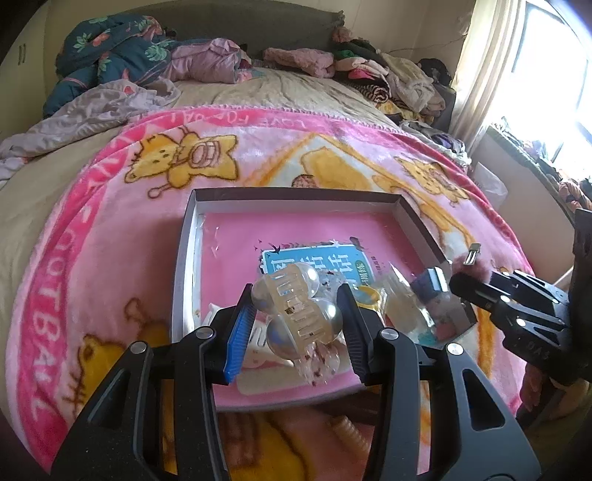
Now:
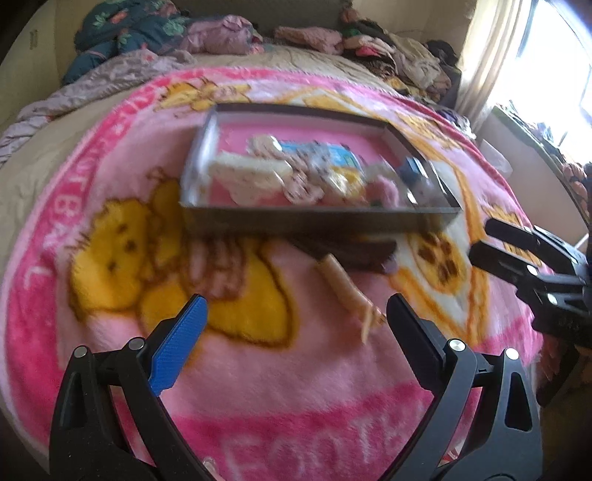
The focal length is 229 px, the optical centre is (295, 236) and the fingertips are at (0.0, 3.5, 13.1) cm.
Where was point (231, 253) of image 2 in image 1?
[242, 422]
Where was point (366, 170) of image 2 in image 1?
[381, 283]
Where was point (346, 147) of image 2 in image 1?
[355, 243]
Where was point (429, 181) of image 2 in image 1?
[448, 294]
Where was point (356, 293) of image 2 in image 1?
[367, 447]
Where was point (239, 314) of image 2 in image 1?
[259, 475]
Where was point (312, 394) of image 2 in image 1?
out of view
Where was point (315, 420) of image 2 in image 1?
out of view
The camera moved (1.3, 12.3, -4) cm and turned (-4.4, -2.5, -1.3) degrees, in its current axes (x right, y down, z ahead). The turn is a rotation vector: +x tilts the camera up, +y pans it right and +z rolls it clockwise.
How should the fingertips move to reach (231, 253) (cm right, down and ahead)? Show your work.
In image 1: (242, 422)
Lens distortion: too large to triangulate
Depth: about 18.6 cm
Right of the camera: about -5.4 cm
Down from the camera: about 1.5 cm
Offset = (right, down, depth) - fingertips = (-5.4, 1.5, 18.6) - (0.0, 3.5, 13.1) = (-5.4, -2.0, 5.5) cm
Would the fingertips close on that exact spot? no
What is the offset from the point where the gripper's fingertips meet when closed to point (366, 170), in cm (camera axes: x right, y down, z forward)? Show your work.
In image 1: (381, 283)
Lens distortion: too large to triangulate
Depth: about 27.2 cm
Right of the camera: about 9.1 cm
Down from the camera: about -8.4 cm
Offset = (right, down, depth) - fingertips = (9.1, -8.4, 27.2) - (0.0, 3.5, 13.1) = (9.1, -11.9, 14.1) cm
Would the fingertips close on that exact spot? no
